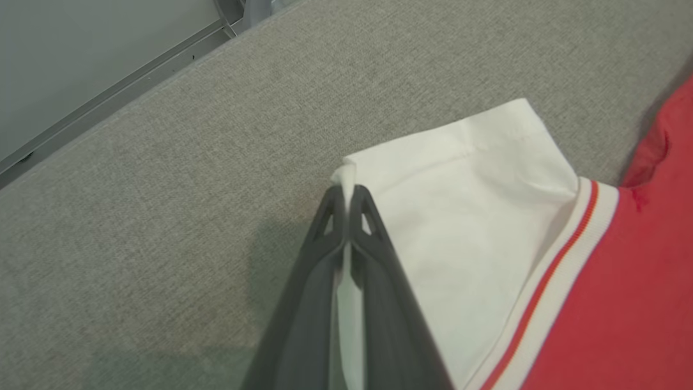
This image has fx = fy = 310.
[request] Check the photo: how much farther is pixel <491, 23> than the white sleeve @ <472, 212> (inches)? Number only.
[reply] 1.3
[request] What's the range from the camera to pixel <362, 130> (inches)? Number only.
[reply] 6.3
[request] What distance separates pixel <462, 194> from the camera (inches)? Number only.
[reply] 6.1
[request] Give me the range from the camera to pixel <460, 283>. Use inches. Number only.
[reply] 5.6
[request] Distance, pixel <462, 194> to the white sleeve @ <472, 212> (inches)? Number only.
[reply] 0.4
[request] Pixel <538, 98> further away than pixel <151, 217>?
[reply] Yes.
